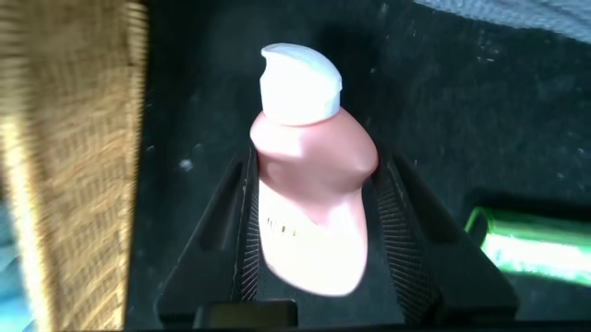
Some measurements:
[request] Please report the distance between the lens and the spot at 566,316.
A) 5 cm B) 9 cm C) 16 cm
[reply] C
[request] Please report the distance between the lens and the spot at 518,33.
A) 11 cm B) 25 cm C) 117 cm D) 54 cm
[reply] A
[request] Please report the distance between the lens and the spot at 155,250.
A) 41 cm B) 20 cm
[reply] B
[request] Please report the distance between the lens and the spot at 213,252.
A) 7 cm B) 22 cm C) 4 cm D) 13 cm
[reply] A
